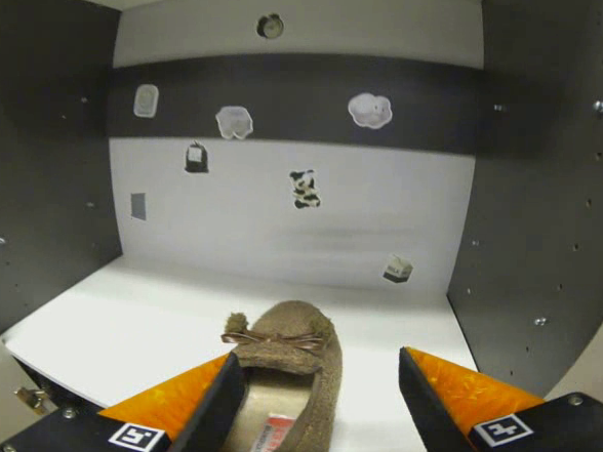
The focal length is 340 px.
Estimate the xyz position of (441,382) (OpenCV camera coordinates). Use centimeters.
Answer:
(5.5, 7.3, 10.9)

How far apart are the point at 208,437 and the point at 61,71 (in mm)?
448

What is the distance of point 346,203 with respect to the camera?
16.39 inches

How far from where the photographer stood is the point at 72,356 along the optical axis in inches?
10.37

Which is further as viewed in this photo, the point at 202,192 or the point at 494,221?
the point at 202,192

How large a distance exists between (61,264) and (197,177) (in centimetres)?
25.1

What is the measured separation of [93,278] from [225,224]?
0.779 feet

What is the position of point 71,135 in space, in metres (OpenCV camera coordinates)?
(-0.313, -0.129, 0.343)

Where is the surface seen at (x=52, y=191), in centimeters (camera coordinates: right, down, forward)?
(-32.7, -4.3, 33.4)

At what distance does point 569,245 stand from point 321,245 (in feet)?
1.048

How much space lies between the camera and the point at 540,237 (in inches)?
8.21

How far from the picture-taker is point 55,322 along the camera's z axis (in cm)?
30.8

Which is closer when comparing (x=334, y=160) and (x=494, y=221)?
(x=494, y=221)

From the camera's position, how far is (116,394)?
0.230 meters

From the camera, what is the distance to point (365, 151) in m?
0.385

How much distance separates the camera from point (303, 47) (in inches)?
13.38

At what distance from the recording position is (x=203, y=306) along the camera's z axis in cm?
40.2

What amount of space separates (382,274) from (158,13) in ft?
1.750

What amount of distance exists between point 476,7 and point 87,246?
661 millimetres

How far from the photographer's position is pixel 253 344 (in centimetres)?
23.4
